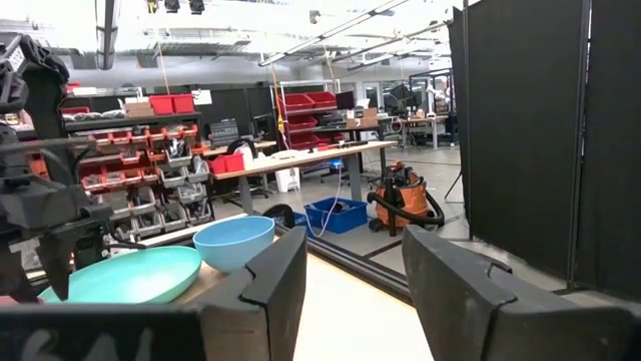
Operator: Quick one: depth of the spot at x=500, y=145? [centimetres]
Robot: 195 cm
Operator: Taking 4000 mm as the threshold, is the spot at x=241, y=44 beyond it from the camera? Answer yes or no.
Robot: Yes
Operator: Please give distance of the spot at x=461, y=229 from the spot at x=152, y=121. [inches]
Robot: 95 in
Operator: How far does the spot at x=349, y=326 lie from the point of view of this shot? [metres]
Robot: 0.41 m
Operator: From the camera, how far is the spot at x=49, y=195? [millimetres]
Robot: 321 mm
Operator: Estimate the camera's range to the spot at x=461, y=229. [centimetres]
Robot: 263 cm
